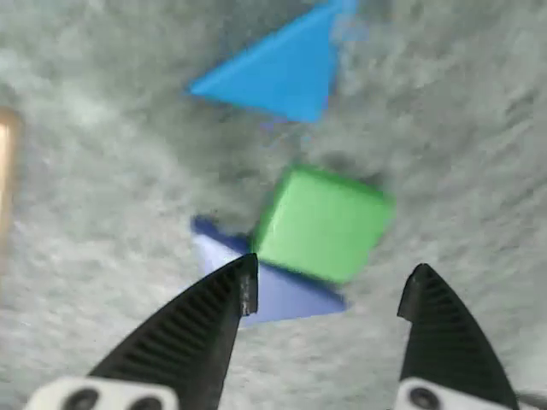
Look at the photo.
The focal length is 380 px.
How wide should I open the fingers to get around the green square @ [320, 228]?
0.038m.

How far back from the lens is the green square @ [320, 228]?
0.125m.

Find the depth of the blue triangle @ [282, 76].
0.097m.

